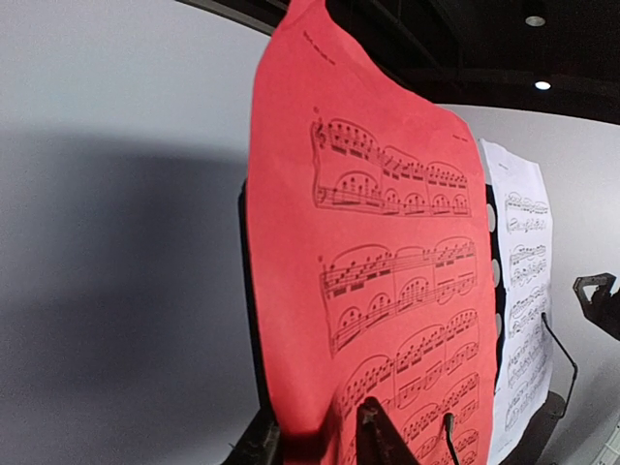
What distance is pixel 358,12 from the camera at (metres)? 3.050 m
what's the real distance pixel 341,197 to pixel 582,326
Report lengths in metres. 0.851 m
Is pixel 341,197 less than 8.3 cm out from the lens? nope
